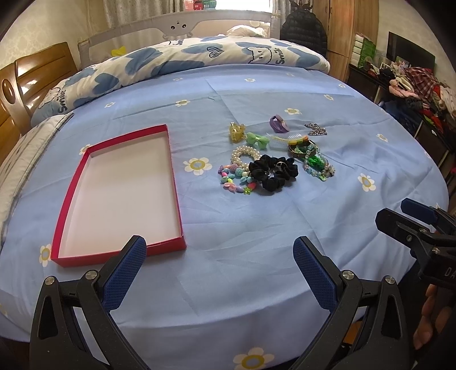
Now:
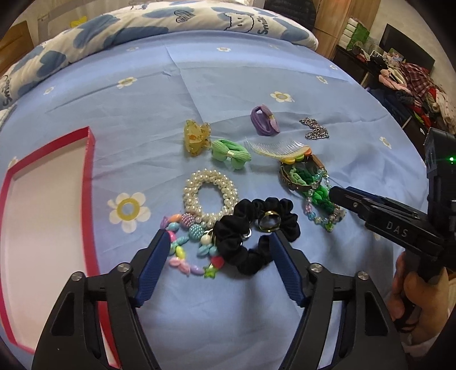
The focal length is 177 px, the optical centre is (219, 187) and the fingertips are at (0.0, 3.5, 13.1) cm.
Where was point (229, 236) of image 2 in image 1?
[257, 168]
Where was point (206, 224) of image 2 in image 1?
[245, 168]
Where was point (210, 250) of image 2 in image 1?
[247, 178]
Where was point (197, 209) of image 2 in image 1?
[239, 162]
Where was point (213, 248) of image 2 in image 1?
[249, 177]
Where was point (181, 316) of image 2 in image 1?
[229, 214]
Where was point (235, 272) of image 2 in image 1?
[262, 191]
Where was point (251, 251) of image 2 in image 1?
[270, 177]
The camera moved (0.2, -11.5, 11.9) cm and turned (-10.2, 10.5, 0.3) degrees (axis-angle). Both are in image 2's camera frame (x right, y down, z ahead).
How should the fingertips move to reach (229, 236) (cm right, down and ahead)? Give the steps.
In image 1: (257, 168)
Lens distortion: small
Corrected for the turn = (257, 168) rotated by (10.2, -10.5, -0.3) degrees = (224, 136)
Disparity in y = 136 - 236 = -100 px
Pixels from centre = 136 - 187 = -51 px
Depth = (focal length * move down - pixels from centre * move ahead) / disparity = (177 * (-11.5) - (-51) * 11.9) / (-100) = (-2035.5 - (-606.9)) / (-100) = -1428.6 / (-100) = 14.3 cm
Right of the camera = (x - centre x) * depth / focal length = (229 - 219) * 14.3 / 177 = 0.8 cm
Down from the camera = (y - centre y) * depth / focal length = (236 - 187) * 14.3 / 177 = 4.0 cm
Offset = (right, down, depth) - fingertips = (0.8, 4.0, 14.3) - (0.0, 3.5, 13.1) = (0.8, 0.5, 1.2) cm
Between the fingers? maybe
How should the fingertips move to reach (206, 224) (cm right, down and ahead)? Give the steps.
In image 1: (245, 168)
Lens distortion: small
Corrected for the turn = (245, 168) rotated by (10.2, -10.5, -0.3) degrees = (212, 135)
Disparity in y = 135 - 224 = -89 px
Pixels from centre = 135 - 187 = -52 px
Depth = (focal length * move down - pixels from centre * move ahead) / disparity = (177 * (-11.5) - (-52) * 11.9) / (-89) = (-2035.5 - (-618.8)) / (-89) = -1416.7 / (-89) = 15.9 cm
Right of the camera = (x - centre x) * depth / focal length = (206 - 219) * 15.9 / 177 = -1.2 cm
Down from the camera = (y - centre y) * depth / focal length = (224 - 187) * 15.9 / 177 = 3.3 cm
Offset = (right, down, depth) - fingertips = (-1.2, 3.3, 15.9) - (0.0, 3.5, 13.1) = (-1.2, -0.2, 2.8) cm
Between the fingers? no
